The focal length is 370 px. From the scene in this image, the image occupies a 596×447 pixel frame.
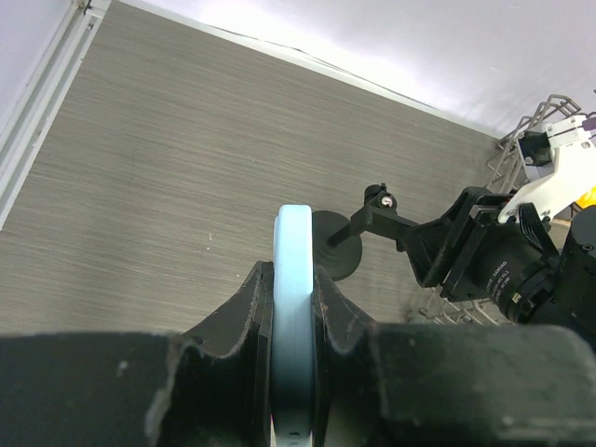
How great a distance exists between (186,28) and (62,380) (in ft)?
2.349

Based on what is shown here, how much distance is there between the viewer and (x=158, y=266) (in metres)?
0.478

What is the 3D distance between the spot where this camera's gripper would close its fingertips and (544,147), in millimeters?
211

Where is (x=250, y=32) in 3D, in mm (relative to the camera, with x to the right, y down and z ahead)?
(-91, -367, 689)

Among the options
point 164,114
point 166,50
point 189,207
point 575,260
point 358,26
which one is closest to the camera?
point 575,260

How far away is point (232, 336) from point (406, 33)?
2.354 feet

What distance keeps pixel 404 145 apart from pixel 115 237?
0.523m

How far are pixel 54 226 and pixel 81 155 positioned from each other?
0.106 m

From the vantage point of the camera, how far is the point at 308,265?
0.370ft

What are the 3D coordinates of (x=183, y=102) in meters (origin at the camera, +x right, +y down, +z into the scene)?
(-0.181, -0.194, 0.575)

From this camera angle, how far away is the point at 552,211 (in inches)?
10.70

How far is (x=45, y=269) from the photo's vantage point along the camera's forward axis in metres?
0.434

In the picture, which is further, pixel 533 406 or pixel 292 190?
pixel 292 190

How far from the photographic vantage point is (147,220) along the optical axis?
19.45 inches

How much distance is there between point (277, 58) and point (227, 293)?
440 mm

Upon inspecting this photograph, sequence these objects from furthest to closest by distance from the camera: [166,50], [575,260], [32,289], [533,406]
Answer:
[166,50], [32,289], [575,260], [533,406]

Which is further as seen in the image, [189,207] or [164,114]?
[164,114]

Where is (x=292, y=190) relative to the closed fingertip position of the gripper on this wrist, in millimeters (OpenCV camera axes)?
(-6, -74, 436)

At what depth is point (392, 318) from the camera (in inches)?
22.17

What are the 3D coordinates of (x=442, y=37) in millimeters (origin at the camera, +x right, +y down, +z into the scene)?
(260, -338, 653)

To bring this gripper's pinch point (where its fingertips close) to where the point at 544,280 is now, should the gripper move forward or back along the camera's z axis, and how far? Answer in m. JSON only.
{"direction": "forward", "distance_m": 0.097}

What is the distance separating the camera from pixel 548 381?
3.2cm

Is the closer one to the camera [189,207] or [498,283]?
[498,283]

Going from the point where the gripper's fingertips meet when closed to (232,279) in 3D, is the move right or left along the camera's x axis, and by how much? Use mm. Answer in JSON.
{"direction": "left", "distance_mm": 88}

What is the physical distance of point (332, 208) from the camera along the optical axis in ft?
1.963

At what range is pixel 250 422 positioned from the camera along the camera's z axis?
0.067 m

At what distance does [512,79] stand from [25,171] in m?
0.843
